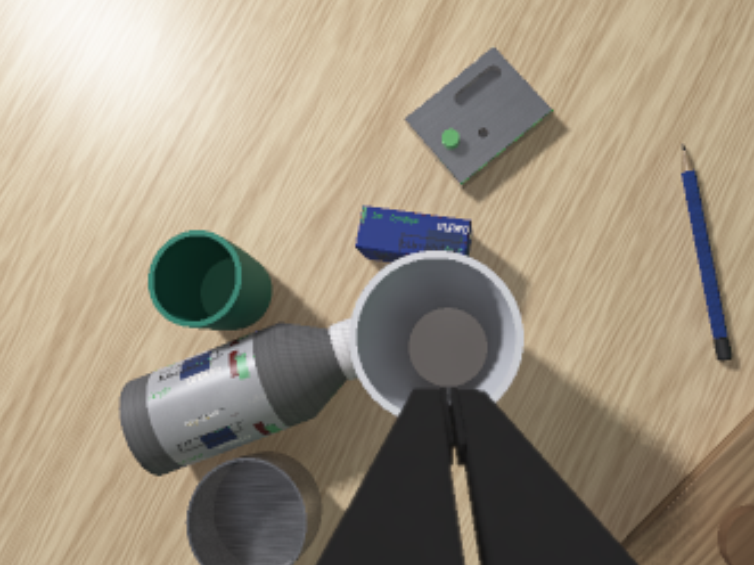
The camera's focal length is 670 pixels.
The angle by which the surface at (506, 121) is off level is 0 degrees.
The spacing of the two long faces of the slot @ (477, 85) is 9 millimeters.
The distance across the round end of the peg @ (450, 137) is 9 millimeters.
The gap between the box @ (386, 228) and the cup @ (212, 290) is 54 millimeters.
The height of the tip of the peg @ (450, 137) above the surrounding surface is 6 millimeters.
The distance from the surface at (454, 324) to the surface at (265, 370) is 104 millimeters.
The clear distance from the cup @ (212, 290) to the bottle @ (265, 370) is 7 millimeters.
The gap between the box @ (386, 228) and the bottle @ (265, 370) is 34 millimeters.
